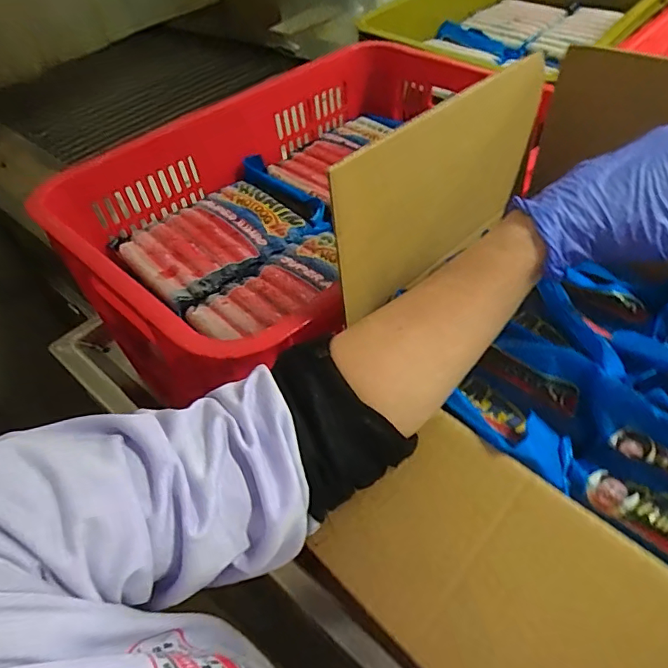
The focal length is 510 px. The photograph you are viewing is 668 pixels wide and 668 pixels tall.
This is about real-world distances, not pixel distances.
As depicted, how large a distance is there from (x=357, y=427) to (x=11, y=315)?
3.887 ft

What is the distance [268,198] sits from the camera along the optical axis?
25.71 inches

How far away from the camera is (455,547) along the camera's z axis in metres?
0.29

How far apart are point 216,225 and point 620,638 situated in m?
0.54

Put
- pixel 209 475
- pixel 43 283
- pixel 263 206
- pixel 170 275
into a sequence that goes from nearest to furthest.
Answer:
pixel 209 475 < pixel 170 275 < pixel 263 206 < pixel 43 283

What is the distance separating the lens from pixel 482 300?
28.0 centimetres

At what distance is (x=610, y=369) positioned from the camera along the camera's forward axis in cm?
35.0

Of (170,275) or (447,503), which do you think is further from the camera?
(170,275)

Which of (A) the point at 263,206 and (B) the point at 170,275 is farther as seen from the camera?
(A) the point at 263,206

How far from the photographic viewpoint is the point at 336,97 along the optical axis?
730 mm

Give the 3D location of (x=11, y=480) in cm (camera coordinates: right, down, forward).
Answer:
(-13.8, 6.3, 21.8)

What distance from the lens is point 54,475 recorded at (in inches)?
8.87

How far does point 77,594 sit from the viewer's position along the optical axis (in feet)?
0.71

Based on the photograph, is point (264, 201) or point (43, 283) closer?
point (264, 201)

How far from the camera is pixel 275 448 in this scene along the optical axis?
26.6cm

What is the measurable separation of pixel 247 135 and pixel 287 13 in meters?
1.06

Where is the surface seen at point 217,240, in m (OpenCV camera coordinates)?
(-0.135, -0.108, 0.590)

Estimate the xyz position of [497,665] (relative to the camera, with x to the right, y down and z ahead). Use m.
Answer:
(0.086, 0.175, 0.269)

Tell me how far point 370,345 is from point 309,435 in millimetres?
61

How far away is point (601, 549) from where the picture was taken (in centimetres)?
26.2

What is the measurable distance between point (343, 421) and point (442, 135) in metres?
0.20

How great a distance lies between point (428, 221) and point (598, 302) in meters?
0.15

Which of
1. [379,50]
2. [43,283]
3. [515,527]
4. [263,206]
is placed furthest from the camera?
[43,283]
